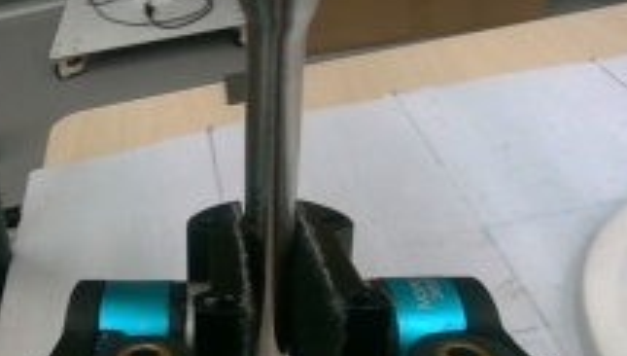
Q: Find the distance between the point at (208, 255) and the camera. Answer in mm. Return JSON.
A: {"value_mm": 96}
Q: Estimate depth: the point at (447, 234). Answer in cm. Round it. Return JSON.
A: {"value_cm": 33}
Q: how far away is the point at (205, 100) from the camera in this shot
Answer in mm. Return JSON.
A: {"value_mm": 479}
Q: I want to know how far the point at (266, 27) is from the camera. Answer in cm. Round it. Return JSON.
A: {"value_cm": 9}
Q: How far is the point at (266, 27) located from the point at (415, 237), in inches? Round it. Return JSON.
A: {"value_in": 10}
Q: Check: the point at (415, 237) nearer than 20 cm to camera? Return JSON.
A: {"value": false}
